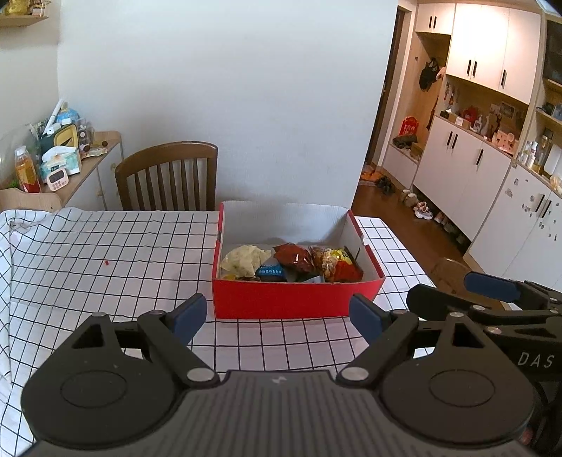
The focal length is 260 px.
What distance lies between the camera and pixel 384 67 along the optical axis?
105.0 cm

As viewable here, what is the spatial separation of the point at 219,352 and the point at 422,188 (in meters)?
2.617

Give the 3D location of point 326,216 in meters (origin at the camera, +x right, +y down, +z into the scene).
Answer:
(0.107, -0.039, 0.571)

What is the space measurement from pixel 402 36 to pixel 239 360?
336.1 centimetres

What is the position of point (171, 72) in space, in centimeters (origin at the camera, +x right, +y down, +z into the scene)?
(-46.4, -70.5, 92.1)

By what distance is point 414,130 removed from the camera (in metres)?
2.703

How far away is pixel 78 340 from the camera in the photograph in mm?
64

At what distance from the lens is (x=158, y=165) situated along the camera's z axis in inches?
38.06

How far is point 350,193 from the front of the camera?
1519 millimetres

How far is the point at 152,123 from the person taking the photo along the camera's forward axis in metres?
1.050

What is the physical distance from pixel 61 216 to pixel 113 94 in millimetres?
703

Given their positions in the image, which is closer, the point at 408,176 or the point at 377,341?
the point at 377,341

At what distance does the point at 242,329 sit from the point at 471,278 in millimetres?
353

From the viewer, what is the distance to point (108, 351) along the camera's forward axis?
0.198 feet

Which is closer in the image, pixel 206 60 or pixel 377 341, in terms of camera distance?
pixel 377 341

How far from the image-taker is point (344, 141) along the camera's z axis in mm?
1296

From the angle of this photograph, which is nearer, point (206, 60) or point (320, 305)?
point (320, 305)

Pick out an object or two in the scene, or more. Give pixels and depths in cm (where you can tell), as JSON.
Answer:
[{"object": "red cardboard box", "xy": [295, 301], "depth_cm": 40.9}, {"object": "wooden chair", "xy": [167, 175], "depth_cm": 105.0}, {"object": "table", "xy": [88, 267], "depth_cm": 46.2}, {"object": "cluttered side shelf", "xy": [53, 165]}]
